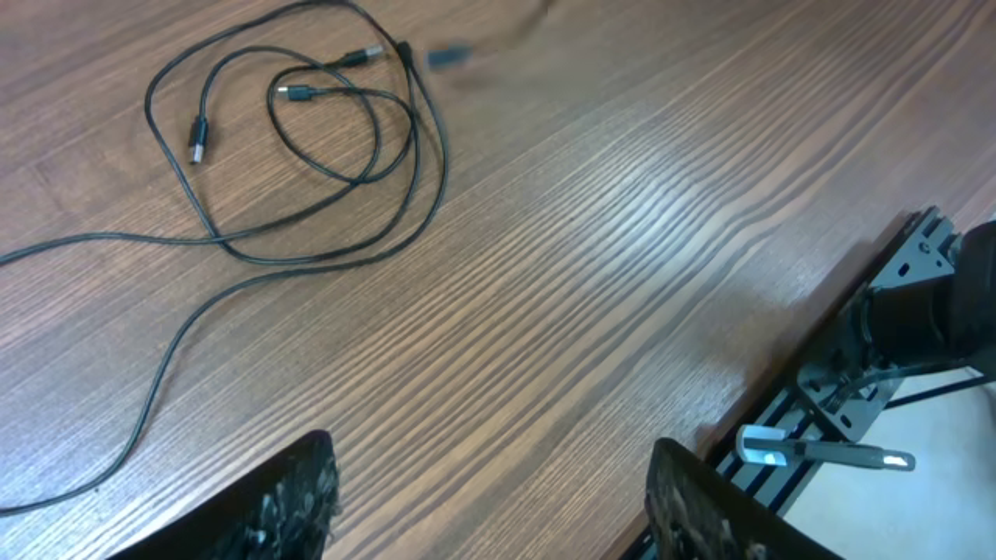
Measured left/right from the fingertips, the small plug at (198, 129) sits 20.9 cm to the left.
Along where the gripper points, the separation between its tips and the small plug at (198, 129) is 28.8 cm.
